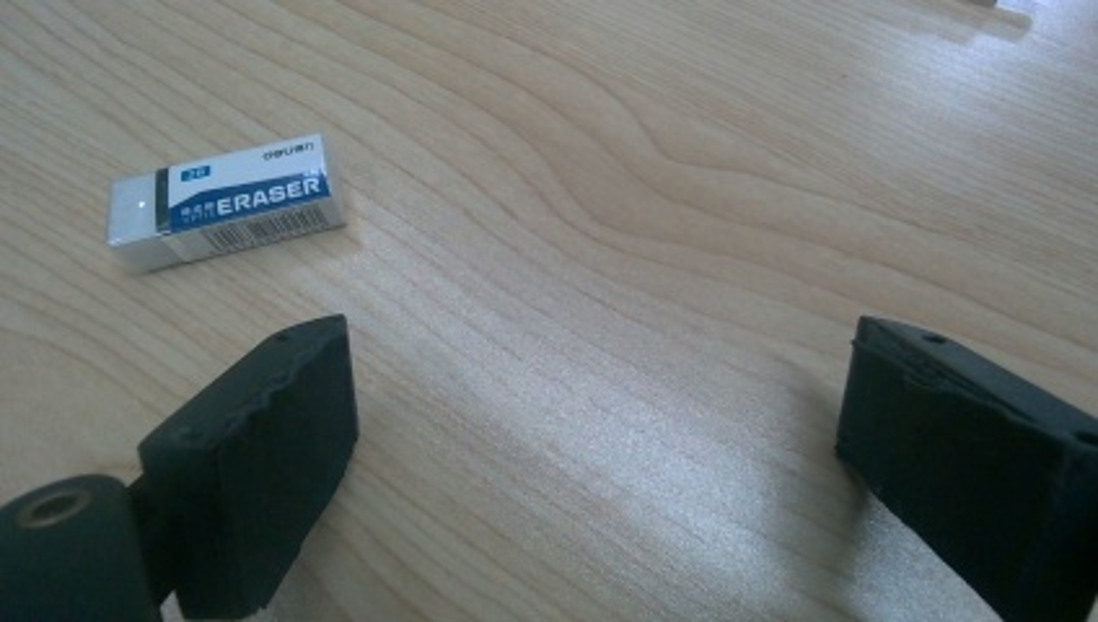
Query: Tell me the distance from the viewpoint to the white eraser. Give it in inches. Roughly is fine.
Result: about 4 inches
Query: I'm wondering whether the white eraser is less wide than 2 inches. Yes or no?
Result: yes
